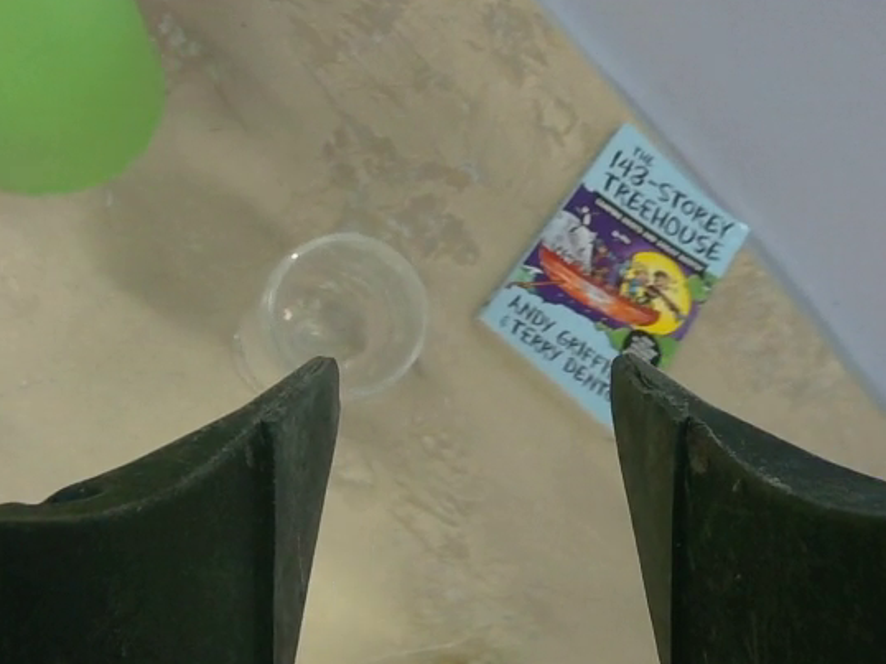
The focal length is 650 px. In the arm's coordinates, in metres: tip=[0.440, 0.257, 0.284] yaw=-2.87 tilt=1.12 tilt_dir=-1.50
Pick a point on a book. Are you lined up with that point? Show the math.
Book: pixel (616, 275)
Spot straight below the gripper: (376, 387)
Error right in the image: about 0.210 m
Error up in the image: about 0.090 m
Image right, in the arm's axes = (cos(yaw), sin(yaw)) = (cos(-2.87), sin(-2.87)) = (-0.963, -0.268)
Image up, in the arm's axes = (-sin(yaw), cos(yaw)) = (0.268, -0.963)
Move = error right * image right + error up * image up = 0.210 * (-0.963, -0.268) + 0.090 * (0.268, -0.963) = (-0.178, -0.143) m
New position = tip + move = (0.440, 0.257) + (-0.178, -0.143) = (0.262, 0.114) m
Length of the move = sqrt((-0.178)^2 + (-0.143)^2) = 0.228 m
Lined up (within 0.02 m)? 0.228 >= 0.02, so no
